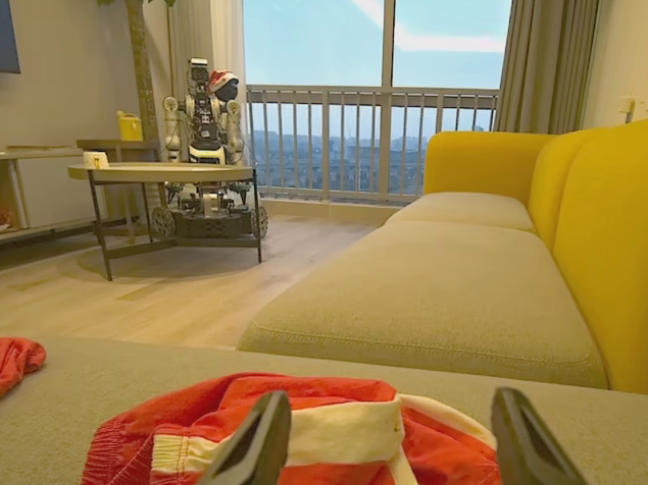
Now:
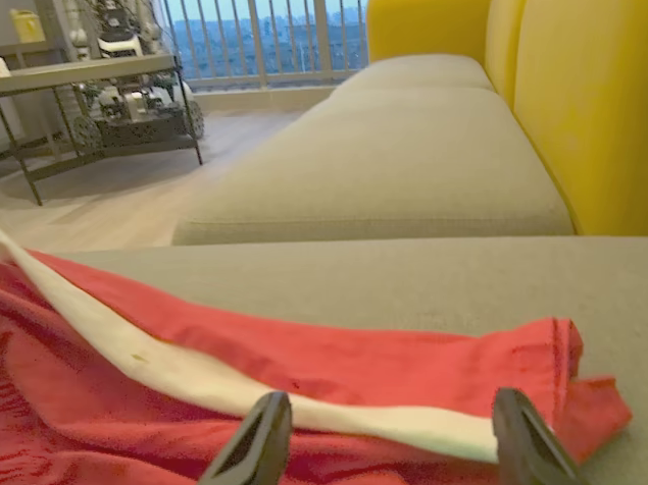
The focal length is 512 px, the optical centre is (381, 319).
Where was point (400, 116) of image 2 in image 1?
[451, 251]
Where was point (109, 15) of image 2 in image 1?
[202, 128]
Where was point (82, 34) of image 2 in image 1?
[176, 140]
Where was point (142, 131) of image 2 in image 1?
[212, 227]
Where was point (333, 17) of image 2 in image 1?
[394, 145]
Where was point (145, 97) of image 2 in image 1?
[220, 197]
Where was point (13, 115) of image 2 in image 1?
[102, 199]
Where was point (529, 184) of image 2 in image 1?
[567, 332]
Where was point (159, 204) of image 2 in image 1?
[216, 295]
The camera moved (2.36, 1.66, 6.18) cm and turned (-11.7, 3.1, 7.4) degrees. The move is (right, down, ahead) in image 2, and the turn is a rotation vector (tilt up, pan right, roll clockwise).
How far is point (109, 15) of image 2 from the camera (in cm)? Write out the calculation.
Match in image 1: (202, 128)
Lens distortion: too large to triangulate
Depth by eye ≈ 247.2 cm
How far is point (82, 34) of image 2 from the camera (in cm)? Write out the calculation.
Match in image 1: (176, 140)
Lens distortion: too large to triangulate
Depth by eye ≈ 250.0 cm
